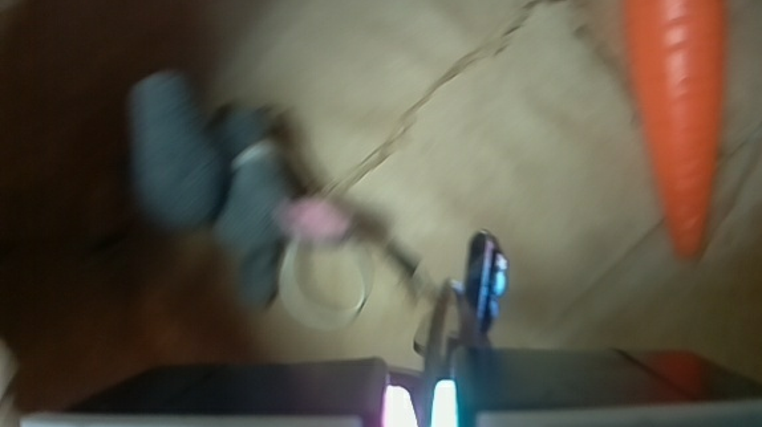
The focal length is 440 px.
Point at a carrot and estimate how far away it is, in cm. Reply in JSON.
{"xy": [677, 84], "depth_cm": 12.6}
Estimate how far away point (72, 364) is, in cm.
13.9
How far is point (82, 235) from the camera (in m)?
0.168
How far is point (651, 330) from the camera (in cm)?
14.6
